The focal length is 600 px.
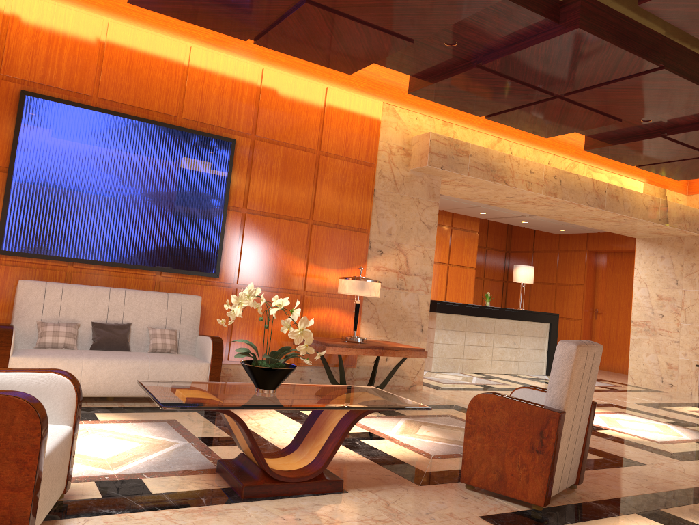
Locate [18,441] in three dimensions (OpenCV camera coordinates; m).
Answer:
(-1.22, 0.75, 2.22)

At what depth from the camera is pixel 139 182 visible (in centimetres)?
581

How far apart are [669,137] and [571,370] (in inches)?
185

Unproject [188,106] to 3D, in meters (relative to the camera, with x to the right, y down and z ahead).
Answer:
(-1.63, -1.33, 6.13)

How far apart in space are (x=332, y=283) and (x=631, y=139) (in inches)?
159

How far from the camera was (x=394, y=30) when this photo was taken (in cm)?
497

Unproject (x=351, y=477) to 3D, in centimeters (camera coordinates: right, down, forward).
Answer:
(1, 145, 367)

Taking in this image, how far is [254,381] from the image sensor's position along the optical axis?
345 centimetres

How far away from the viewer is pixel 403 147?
7578 millimetres

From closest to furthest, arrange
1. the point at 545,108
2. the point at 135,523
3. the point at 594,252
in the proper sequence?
the point at 135,523 < the point at 545,108 < the point at 594,252

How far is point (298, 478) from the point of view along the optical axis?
10.7 feet

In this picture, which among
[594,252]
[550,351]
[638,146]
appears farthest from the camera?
[594,252]

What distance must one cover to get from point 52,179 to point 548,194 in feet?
20.4

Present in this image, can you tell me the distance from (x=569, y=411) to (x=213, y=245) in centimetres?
389

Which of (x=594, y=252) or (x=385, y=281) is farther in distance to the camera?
(x=594, y=252)

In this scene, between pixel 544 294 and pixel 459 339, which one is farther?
pixel 544 294

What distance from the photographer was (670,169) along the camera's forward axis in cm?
844

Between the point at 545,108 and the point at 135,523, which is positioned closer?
the point at 135,523

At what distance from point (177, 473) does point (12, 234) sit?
300 centimetres

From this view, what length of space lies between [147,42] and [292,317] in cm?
380

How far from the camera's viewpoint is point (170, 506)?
2.91m

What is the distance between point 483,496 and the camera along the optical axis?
11.7 ft

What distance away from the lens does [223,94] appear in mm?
6329
